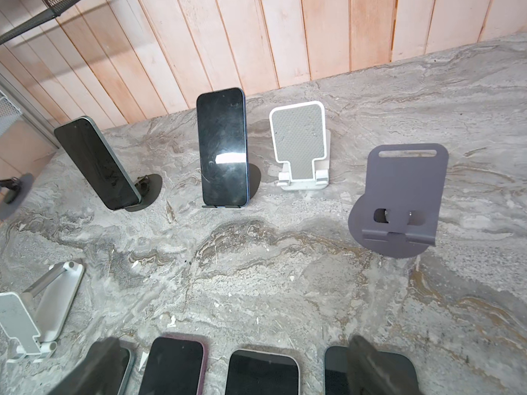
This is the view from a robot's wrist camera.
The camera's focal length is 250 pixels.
Q: Taking min over x of the image's centre point and the dark phone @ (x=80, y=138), which would be picked, the object or the centre?
1: the object 2: the centre
A: 1
Q: If the image is split into two equal columns numbered 0 and 1 from the left, which holds the dark phone, column 1 or column 0?
1: column 0 2: column 1
A: 1
